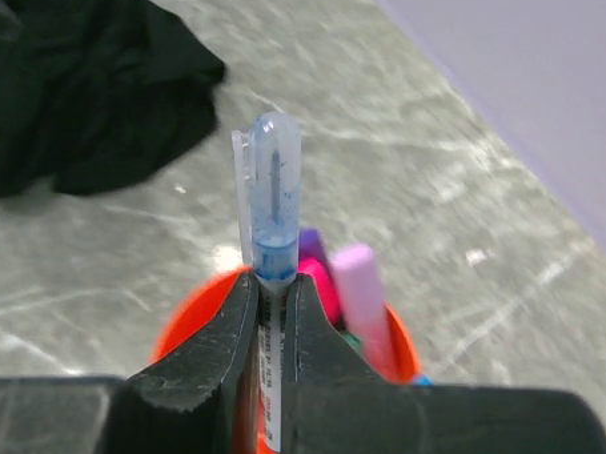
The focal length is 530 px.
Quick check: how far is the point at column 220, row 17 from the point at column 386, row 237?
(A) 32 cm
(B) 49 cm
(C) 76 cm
(A)
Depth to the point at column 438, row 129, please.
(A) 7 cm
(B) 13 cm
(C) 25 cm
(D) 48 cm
(D)
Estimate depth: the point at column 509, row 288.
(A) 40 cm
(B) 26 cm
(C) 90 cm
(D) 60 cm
(A)
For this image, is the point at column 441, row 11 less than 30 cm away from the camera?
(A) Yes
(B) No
(B)
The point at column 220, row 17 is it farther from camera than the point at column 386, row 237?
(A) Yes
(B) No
(A)
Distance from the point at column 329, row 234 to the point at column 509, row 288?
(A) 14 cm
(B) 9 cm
(A)
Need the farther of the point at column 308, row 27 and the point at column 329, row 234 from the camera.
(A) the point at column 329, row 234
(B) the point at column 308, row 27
(B)
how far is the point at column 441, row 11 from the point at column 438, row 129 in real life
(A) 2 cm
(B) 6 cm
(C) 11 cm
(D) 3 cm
(C)
